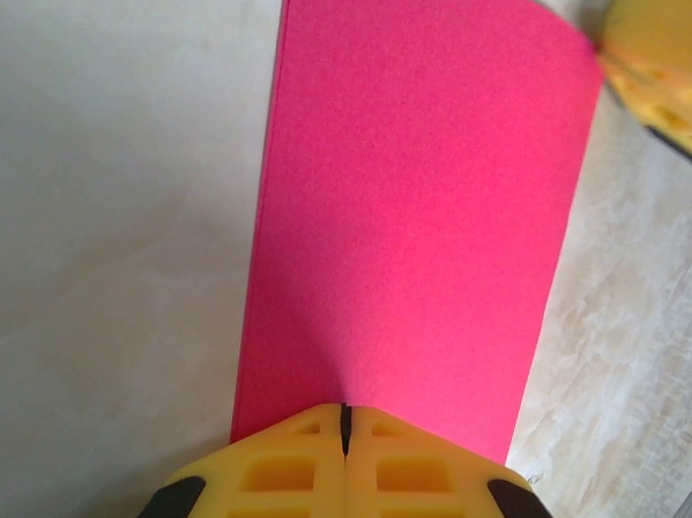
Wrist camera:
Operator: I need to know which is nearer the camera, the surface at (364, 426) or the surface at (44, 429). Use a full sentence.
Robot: From the camera's viewpoint, the closer of the surface at (364, 426) and the surface at (44, 429) is the surface at (44, 429).
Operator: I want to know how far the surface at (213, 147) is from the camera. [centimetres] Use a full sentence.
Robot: The z-distance from the camera to the surface at (213, 147) is 6.4 cm.
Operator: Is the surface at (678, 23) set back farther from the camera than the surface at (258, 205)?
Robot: Yes.
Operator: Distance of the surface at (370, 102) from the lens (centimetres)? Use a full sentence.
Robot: The camera is separated from the surface at (370, 102) by 7.9 cm.
